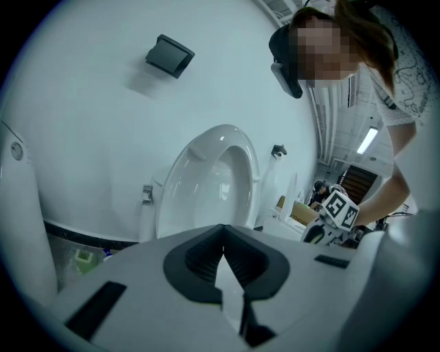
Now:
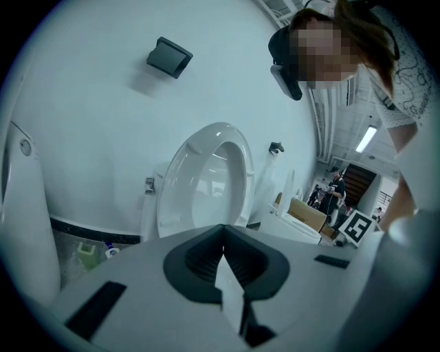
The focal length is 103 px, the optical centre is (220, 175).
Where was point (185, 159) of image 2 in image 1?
[188, 165]
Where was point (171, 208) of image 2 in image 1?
[172, 221]
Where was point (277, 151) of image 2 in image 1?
[280, 154]
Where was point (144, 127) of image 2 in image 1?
[143, 130]
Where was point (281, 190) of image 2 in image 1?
[284, 194]
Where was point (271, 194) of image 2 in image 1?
[274, 198]
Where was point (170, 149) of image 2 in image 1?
[171, 153]
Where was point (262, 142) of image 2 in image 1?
[265, 145]
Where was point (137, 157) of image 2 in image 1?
[135, 161]
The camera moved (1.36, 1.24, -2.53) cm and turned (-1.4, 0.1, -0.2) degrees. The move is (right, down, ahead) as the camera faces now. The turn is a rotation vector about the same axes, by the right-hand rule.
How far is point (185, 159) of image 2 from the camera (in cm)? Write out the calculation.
Match in image 1: (188, 165)
Lens distortion: small
With the camera's turn undone = (188, 165) rotated by (1.4, -0.1, 0.2) degrees = (188, 162)
Disparity in x = 188 - 185 = 3 px, too small to triangulate
Depth by eye ≈ 23.7 cm
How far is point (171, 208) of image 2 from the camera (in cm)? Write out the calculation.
Match in image 1: (172, 221)
Lens distortion: too large to triangulate
Depth by eye ≈ 21.7 cm
